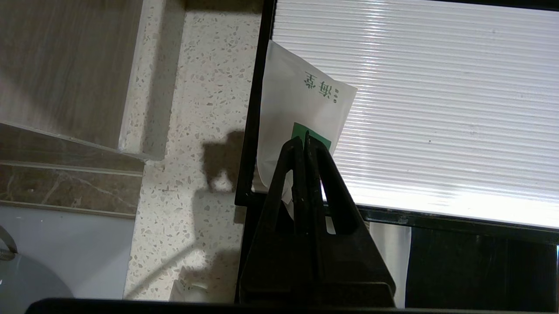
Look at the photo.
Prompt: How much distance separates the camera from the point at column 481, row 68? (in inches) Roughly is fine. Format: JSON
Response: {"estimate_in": 7}

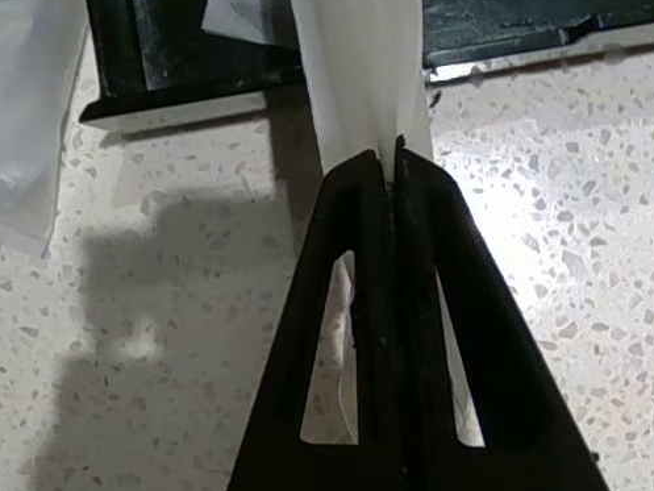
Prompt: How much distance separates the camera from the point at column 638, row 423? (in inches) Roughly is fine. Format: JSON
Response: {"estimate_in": 10}

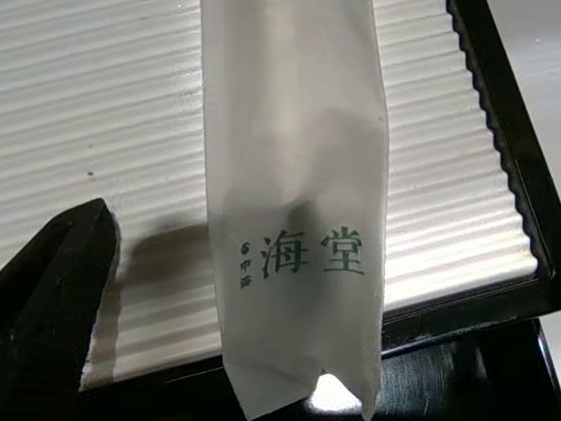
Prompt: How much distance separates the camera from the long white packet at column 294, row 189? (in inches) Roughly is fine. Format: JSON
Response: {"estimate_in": 5}

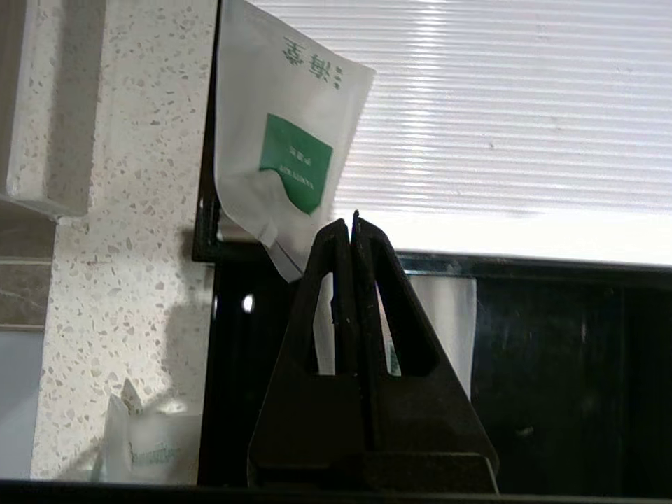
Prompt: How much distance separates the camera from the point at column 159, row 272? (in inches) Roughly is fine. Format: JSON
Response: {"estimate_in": 10}

